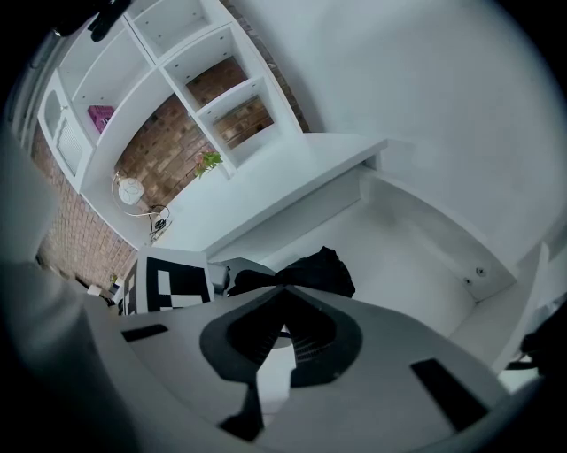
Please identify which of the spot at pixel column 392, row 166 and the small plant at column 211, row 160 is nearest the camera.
The spot at pixel column 392, row 166 is closer to the camera.

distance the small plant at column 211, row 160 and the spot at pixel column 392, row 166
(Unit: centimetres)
Looks like 64.2cm.

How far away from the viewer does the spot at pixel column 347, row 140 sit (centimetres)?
It's 23.0cm away.

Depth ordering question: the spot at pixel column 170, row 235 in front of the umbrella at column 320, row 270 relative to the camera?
no

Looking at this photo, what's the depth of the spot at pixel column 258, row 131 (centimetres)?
I'd estimate 67.0cm.

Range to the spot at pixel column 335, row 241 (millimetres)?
Depth: 256mm.

